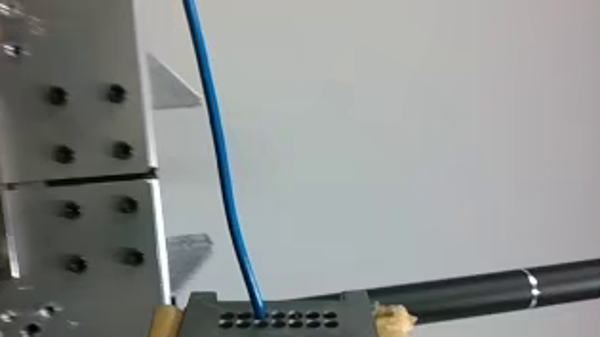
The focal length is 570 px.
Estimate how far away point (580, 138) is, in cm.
40.2
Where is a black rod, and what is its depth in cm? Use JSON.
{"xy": [440, 299], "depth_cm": 39.9}
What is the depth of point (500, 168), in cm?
39.2
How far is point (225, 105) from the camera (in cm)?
34.9
